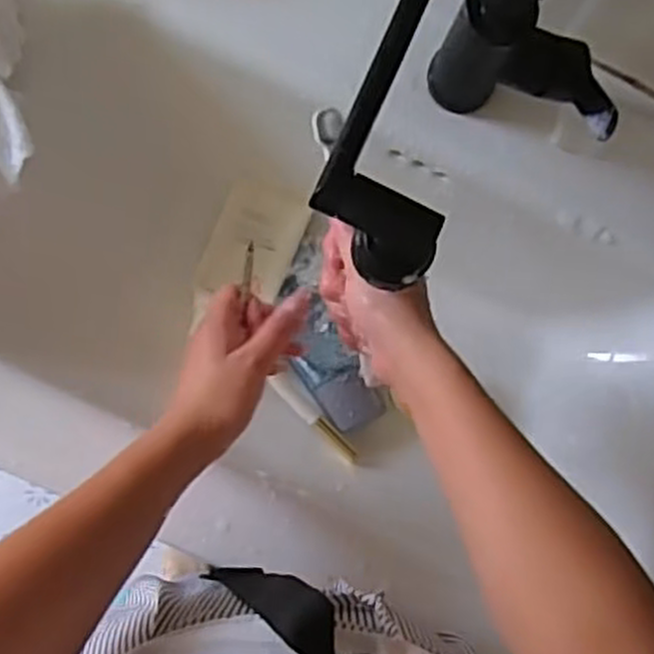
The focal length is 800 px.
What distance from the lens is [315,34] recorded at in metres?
0.693

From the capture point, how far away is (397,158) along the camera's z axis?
2.190 feet

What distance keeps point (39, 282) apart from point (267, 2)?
0.941 feet

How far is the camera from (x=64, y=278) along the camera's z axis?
2.194 feet

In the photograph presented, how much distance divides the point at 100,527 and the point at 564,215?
17.18 inches

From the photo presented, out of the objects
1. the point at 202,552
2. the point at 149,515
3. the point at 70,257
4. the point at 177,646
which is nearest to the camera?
the point at 177,646

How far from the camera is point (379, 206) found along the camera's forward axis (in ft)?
1.460

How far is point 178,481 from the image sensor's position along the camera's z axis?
18.25 inches

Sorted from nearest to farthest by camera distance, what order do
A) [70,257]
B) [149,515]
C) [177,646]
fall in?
1. [177,646]
2. [149,515]
3. [70,257]

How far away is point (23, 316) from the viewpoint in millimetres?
645

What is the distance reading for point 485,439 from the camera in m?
0.447

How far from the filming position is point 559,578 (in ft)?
1.249

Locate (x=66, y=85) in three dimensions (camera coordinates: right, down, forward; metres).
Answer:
(-0.198, -0.180, 0.642)

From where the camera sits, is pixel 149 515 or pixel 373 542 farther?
pixel 373 542

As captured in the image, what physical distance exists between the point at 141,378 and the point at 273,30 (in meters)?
0.310

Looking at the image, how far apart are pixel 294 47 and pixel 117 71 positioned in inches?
5.68

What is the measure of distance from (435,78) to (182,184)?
229mm

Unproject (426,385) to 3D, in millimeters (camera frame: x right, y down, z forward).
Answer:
(61, 37, 482)

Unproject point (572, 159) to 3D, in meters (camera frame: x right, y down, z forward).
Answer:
(0.191, -0.127, 0.642)

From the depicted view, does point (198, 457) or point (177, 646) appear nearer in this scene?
point (177, 646)

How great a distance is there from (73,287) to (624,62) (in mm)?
473

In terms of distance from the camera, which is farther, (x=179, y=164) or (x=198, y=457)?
(x=179, y=164)

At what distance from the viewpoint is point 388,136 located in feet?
2.169
